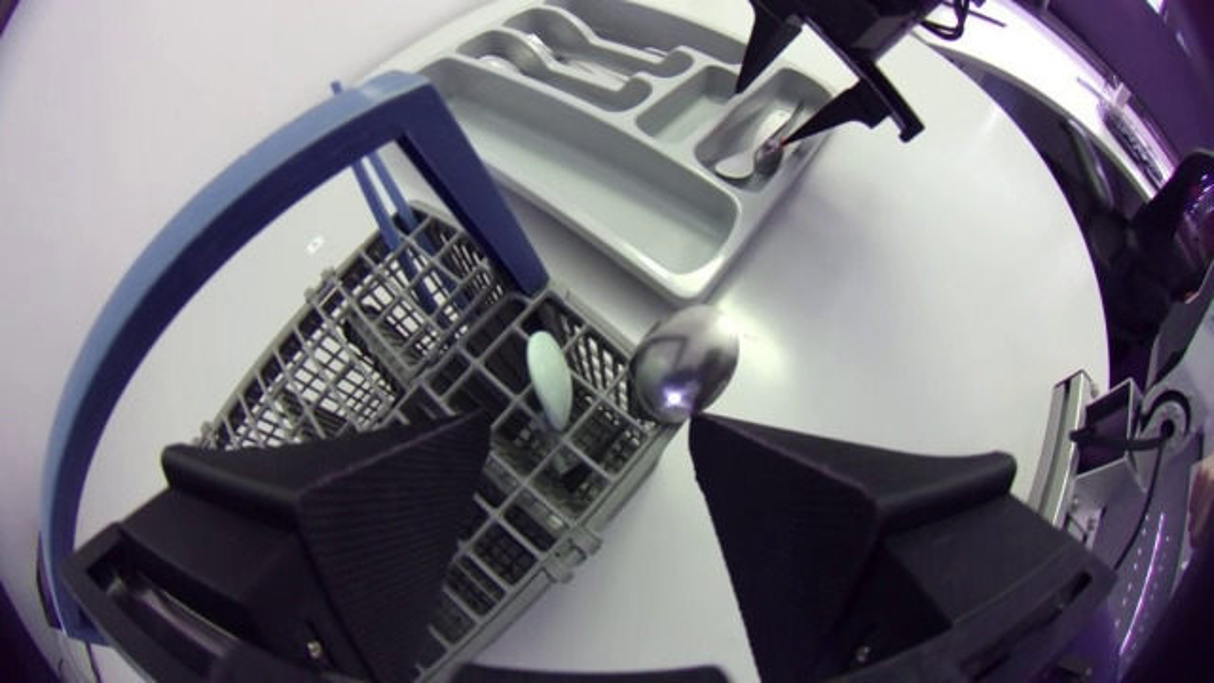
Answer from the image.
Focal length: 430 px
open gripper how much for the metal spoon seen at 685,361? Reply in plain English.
For the metal spoon seen at 685,361, the width is 0.033 metres.

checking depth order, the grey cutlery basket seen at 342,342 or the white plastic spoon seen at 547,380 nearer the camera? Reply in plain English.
Weighing the grey cutlery basket seen at 342,342 against the white plastic spoon seen at 547,380 for camera distance, the nearer is the white plastic spoon.

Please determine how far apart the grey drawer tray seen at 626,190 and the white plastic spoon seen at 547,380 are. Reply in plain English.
The real-world distance between the grey drawer tray seen at 626,190 and the white plastic spoon seen at 547,380 is approximately 0.246 metres.

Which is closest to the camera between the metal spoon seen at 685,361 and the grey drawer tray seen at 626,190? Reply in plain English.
Measured from the camera, the closer of the metal spoon seen at 685,361 and the grey drawer tray seen at 626,190 is the metal spoon.

